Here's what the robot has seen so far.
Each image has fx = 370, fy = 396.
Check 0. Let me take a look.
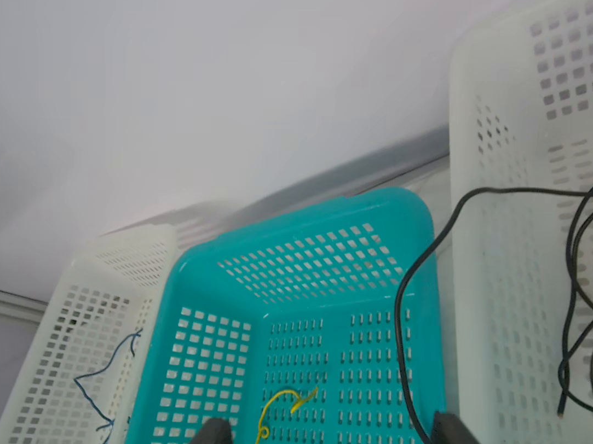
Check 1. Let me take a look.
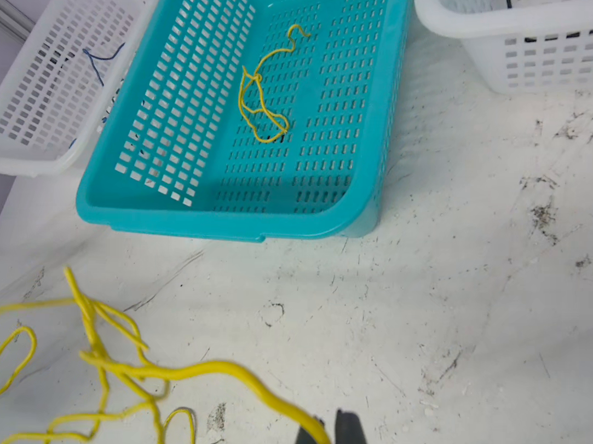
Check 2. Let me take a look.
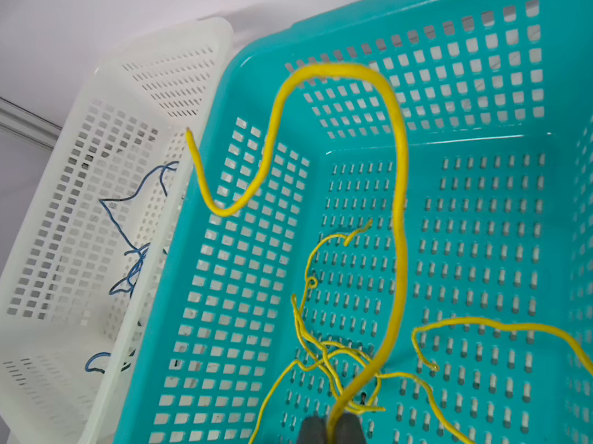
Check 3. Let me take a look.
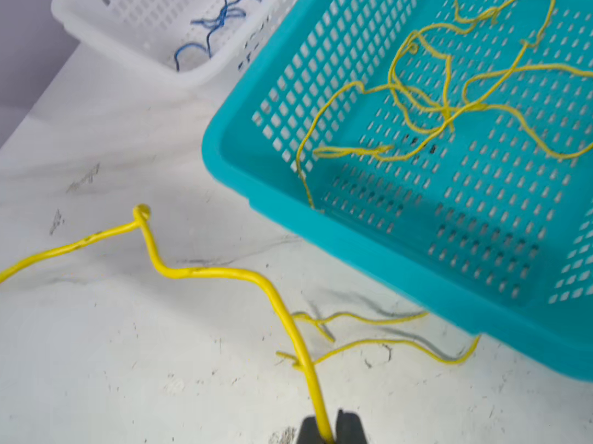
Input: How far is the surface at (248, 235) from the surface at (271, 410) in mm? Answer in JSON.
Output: {"estimate_mm": 137}
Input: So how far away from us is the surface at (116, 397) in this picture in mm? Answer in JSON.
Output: {"estimate_mm": 320}
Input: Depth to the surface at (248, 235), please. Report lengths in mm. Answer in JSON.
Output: {"estimate_mm": 338}
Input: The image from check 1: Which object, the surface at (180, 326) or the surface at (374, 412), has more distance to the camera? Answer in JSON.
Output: {"estimate": "surface at (180, 326)"}
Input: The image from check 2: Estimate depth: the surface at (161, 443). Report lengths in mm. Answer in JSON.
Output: {"estimate_mm": 244}
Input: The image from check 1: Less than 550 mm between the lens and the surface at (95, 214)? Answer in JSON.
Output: {"estimate": true}
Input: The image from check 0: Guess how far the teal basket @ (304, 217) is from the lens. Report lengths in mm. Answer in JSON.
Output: {"estimate_mm": 284}
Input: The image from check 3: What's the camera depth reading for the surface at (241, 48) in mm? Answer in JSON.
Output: {"estimate_mm": 282}
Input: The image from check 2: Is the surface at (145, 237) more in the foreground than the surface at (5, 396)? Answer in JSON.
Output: {"estimate": false}
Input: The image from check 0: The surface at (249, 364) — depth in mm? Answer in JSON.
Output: {"estimate_mm": 384}
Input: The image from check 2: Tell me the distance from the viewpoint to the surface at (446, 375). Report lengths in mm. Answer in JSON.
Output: {"estimate_mm": 229}
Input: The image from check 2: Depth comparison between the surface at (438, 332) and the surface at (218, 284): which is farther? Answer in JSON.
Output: {"estimate": "surface at (218, 284)"}
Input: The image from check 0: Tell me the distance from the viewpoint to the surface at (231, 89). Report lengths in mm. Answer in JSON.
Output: {"estimate_mm": 312}
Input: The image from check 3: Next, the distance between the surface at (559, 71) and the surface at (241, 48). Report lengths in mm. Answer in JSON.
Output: {"estimate_mm": 262}
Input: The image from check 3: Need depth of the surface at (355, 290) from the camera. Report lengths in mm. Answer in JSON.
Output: {"estimate_mm": 286}
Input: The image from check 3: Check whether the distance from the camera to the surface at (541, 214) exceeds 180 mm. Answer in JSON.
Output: {"estimate": true}
